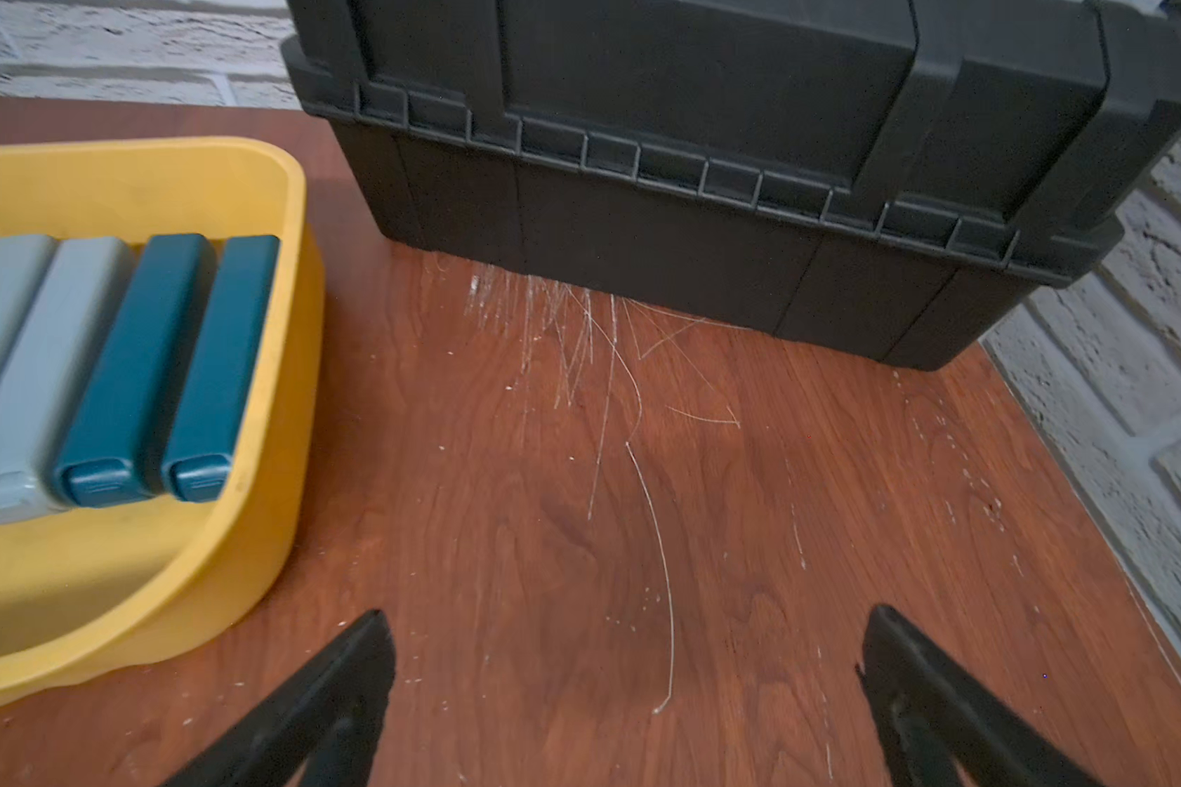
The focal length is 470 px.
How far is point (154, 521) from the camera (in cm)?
21.1
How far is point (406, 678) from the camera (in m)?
0.187
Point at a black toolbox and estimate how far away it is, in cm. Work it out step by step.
Pixel: (810, 148)
Edges: (348, 161), (1153, 161)
Size in pixels = 1153 - 348 = 805 px
Actual size ≈ 38.2 cm
Depth = focal length · actual size / size in pixels = 470 · 38.2 / 805 = 22.3 cm
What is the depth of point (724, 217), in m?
0.241
